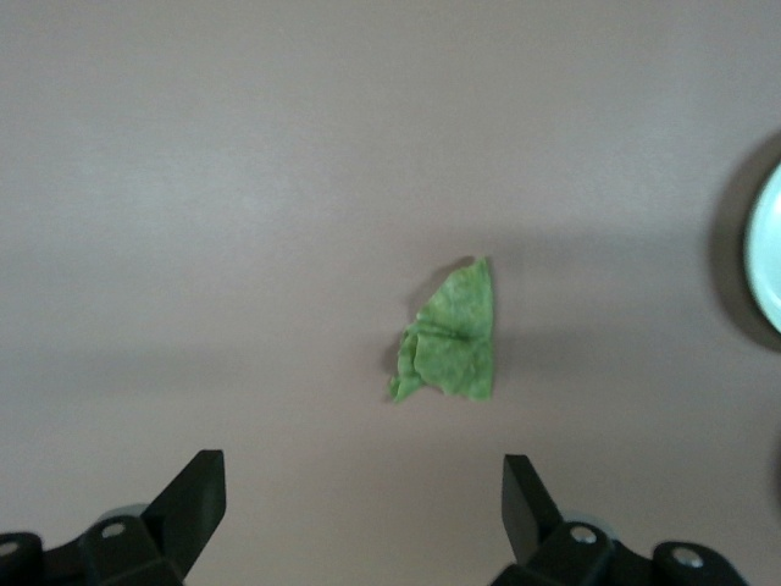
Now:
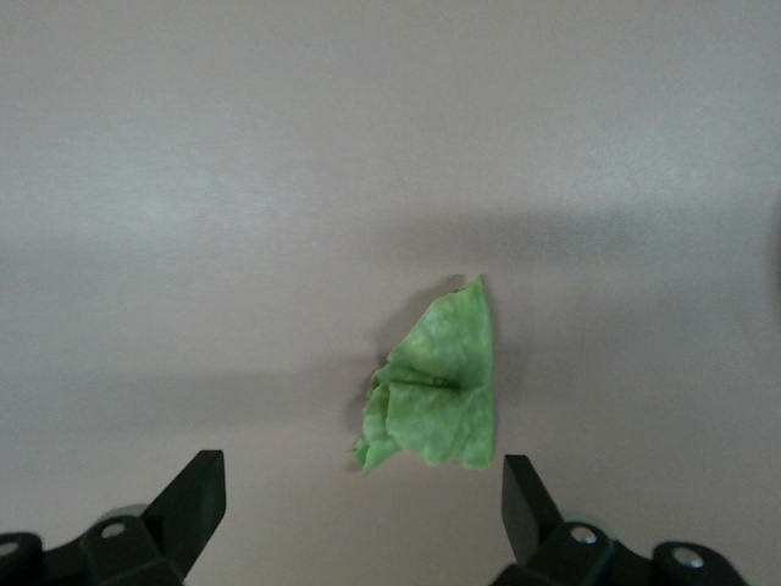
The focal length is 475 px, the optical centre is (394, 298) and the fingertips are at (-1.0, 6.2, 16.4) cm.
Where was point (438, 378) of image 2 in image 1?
[452, 330]
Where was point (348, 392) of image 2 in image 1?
[385, 342]
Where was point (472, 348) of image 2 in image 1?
[478, 309]
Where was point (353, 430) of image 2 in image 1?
[388, 370]
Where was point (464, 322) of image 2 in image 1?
[473, 290]
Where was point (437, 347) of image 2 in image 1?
[453, 307]
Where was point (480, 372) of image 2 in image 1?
[483, 327]
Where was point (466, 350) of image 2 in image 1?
[474, 310]
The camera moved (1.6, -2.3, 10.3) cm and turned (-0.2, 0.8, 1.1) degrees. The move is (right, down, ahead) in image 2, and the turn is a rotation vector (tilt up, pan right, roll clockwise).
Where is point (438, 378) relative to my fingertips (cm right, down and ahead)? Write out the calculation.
In image 1: (452, 330)
Lens distortion: small
With the camera's turn undone = (452, 330) rotated by (0.2, -0.8, -1.1) degrees = (446, 327)
Disparity in y = 327 - 378 = -51 px
Pixels from centre = 327 - 298 = 29 px
Depth = (focal length · move down - pixels from centre · move ahead) / disparity = (475 · (-2.3) - 29 · 10.3) / (-51) = (-1092.5 - 298.7) / (-51) = -1391.2 / (-51) = 27.3 cm
Right of the camera = (x - centre x) · depth / focal length = (438 - 394) · 27.3 / 475 = 2.5 cm
Down from the camera = (y - centre y) · depth / focal length = (378 - 298) · 27.3 / 475 = 4.6 cm
Offset = (right, down, depth) - fingertips = (2.5, 4.6, 27.3) - (-1.0, 6.2, 16.4) = (3.5, -1.6, 10.9) cm
Would closing now pinch that exact spot? no
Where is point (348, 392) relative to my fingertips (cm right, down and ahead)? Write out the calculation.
In image 1: (385, 342)
Lens distortion: small
With the camera's turn undone = (385, 342) rotated by (0.2, -0.8, -1.1) degrees = (379, 341)
Disparity in y = 341 - 392 = -51 px
Pixels from centre = 341 - 298 = 43 px
Depth = (focal length · move down - pixels from centre · move ahead) / disparity = (475 · (-2.3) - 43 · 10.3) / (-51) = (-1092.5 - 442.9) / (-51) = -1535.4 / (-51) = 30.1 cm
Right of the camera = (x - centre x) · depth / focal length = (348 - 394) · 30.1 / 475 = -2.9 cm
Down from the camera = (y - centre y) · depth / focal length = (392 - 298) · 30.1 / 475 = 6.0 cm
Offset = (right, down, depth) - fingertips = (-2.9, 6.0, 30.1) - (-1.0, 6.2, 16.4) = (-1.9, -0.2, 13.7) cm
Would closing now pinch that exact spot? no
